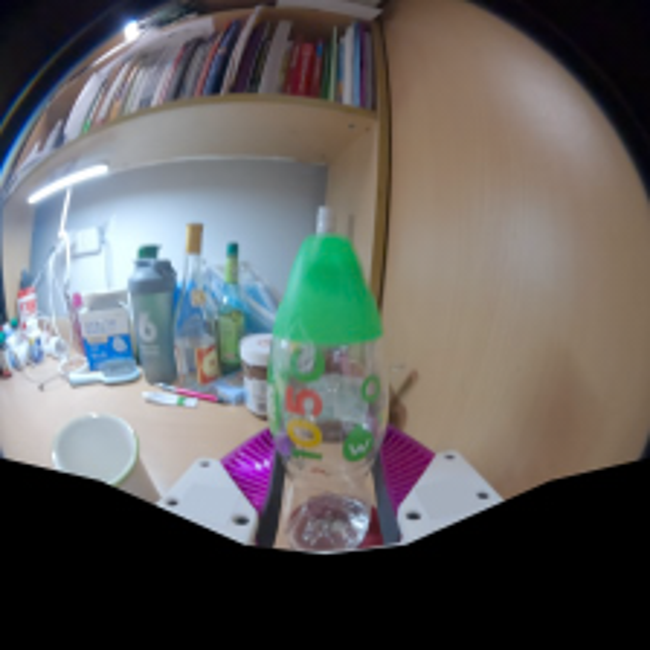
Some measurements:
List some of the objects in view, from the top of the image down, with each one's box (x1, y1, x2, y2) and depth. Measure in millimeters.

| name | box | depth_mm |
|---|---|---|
| gray shaker bottle | [128, 244, 177, 383] | 324 |
| green glass bottle | [218, 244, 247, 374] | 425 |

